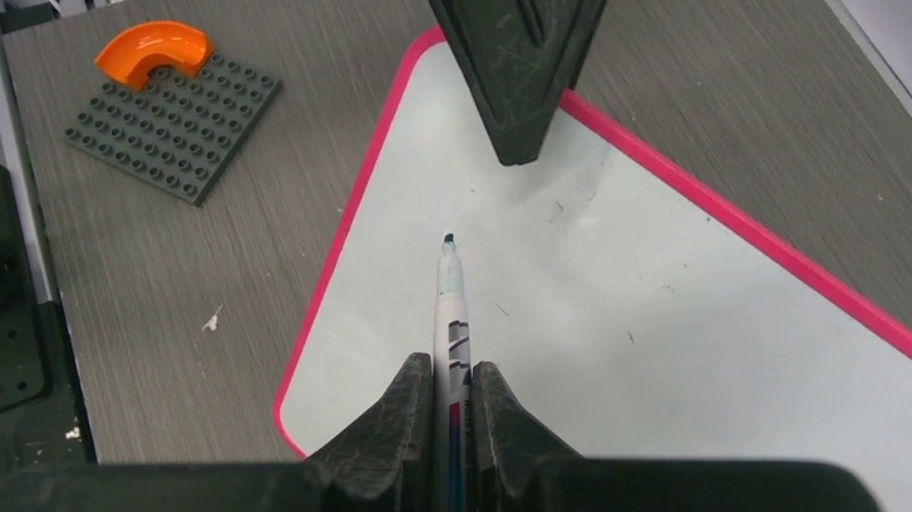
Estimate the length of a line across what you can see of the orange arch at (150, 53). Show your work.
Actual size: about 8.9 cm
Edge pixels: (99, 67), (208, 39)
Size in the image = sqrt((208 - 99)^2 + (67 - 39)^2) = 113 px
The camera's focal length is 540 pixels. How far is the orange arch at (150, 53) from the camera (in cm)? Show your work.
Distance from the camera = focal length * actual size / size in the image = 540 * 8.9 / 113 = 42.5 cm
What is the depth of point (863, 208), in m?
0.440
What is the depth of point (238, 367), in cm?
39.1
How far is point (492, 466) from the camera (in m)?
0.078
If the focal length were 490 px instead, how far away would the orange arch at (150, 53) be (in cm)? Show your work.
Distance from the camera = focal length * actual size / size in the image = 490 * 8.9 / 113 = 38.6 cm
